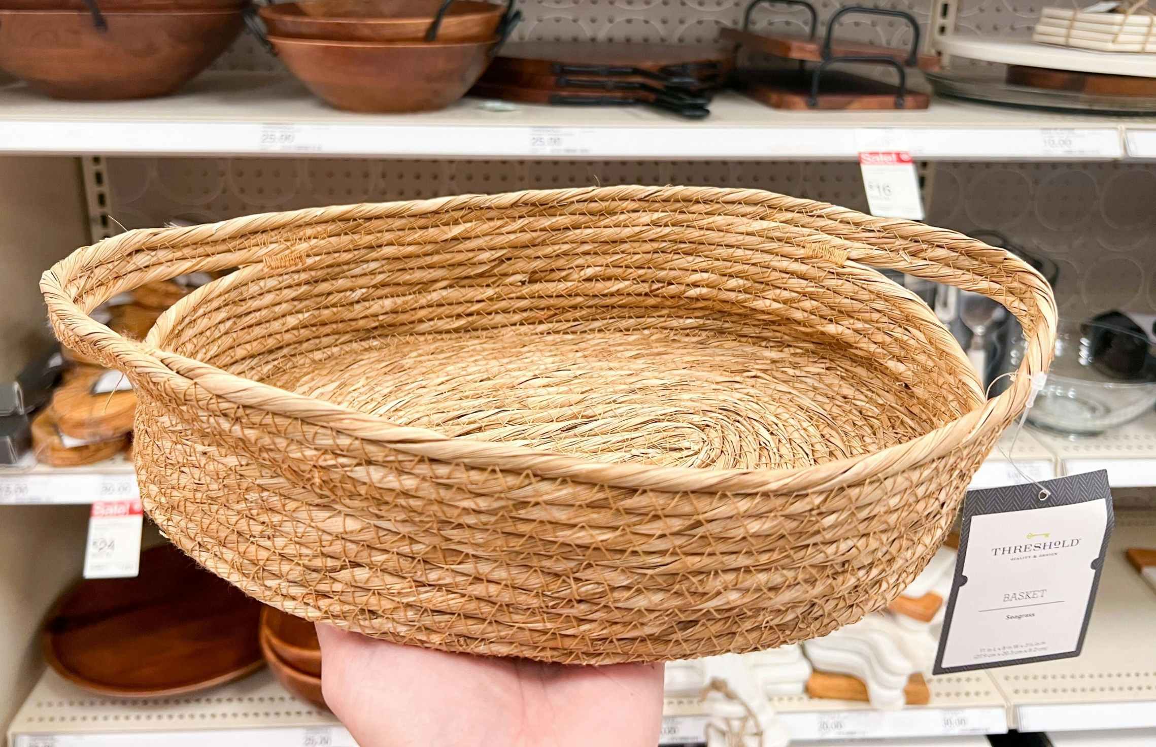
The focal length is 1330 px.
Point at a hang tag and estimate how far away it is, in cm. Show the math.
Pixel: (1025, 574)
Edge pixels: (965, 671), (1090, 472)
Size in pixels = sqrt((1090 - 965)**2 + (671 - 472)**2) = 235 px
Physical size ~ 9.1 cm
Distance from the camera = focal length * physical size / size in pixels = 1330 * 9.1 / 235 = 51.5 cm
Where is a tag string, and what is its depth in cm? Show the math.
Pixel: (1020, 427)
Edge pixels: (1014, 371), (1041, 500)
Size in pixels = sqrt((1041 - 1014)**2 + (500 - 371)**2) = 132 px
Physical size ~ 4.5 cm
Distance from the camera = focal length * physical size / size in pixels = 1330 * 4.5 / 132 = 45.3 cm
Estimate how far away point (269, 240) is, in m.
0.574
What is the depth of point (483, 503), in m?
0.413
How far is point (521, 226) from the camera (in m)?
0.617
